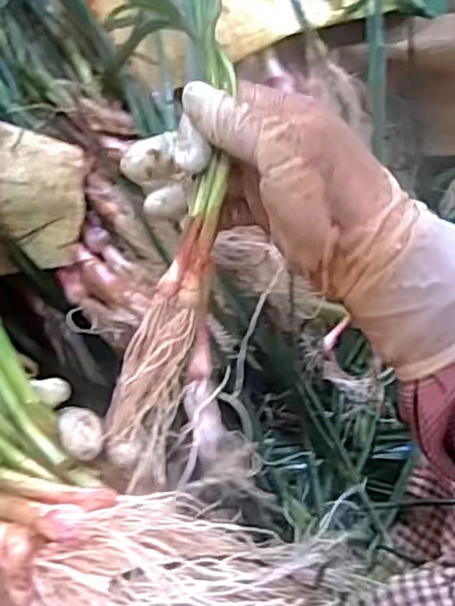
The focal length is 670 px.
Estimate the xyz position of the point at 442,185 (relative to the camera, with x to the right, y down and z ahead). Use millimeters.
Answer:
(212, -115, 651)

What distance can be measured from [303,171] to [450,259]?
6.7 cm

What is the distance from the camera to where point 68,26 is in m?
0.500

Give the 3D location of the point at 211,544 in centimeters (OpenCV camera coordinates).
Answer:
(-0.6, 9.8, 26.8)

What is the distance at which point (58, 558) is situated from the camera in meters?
0.249

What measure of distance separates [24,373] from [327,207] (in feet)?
0.501

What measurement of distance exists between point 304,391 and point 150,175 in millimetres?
275

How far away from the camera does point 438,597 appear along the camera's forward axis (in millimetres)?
384

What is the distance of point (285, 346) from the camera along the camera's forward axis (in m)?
0.536

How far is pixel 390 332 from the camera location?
0.276 metres

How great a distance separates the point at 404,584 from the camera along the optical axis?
40.4 centimetres

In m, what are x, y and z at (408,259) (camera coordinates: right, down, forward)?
(0.071, -0.017, 0.259)

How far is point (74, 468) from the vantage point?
0.937 feet

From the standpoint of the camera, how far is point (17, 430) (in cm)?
29.4

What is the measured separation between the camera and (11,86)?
477 mm
